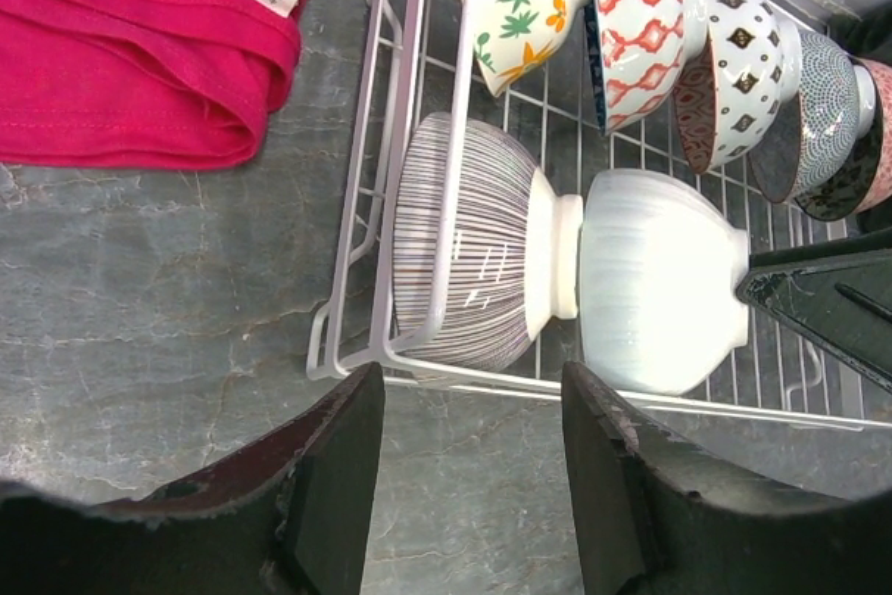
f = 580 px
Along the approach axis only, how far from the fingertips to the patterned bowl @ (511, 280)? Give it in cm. About 5.2 centimeters, forward only.
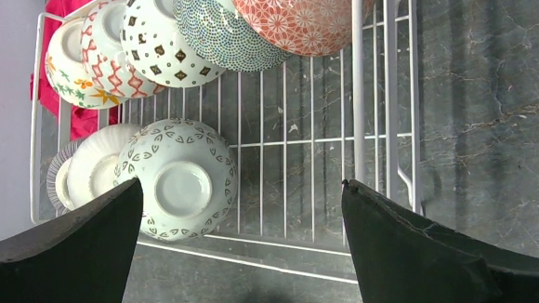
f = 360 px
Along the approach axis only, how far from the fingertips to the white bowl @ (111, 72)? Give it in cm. About 20.9 centimeters, forward only.
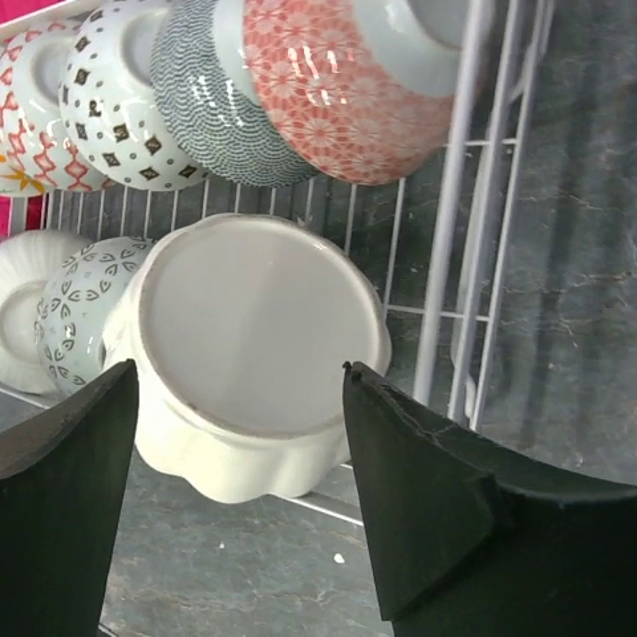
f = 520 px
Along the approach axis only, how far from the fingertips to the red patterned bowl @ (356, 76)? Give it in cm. About 11.2 centimeters, forward only.
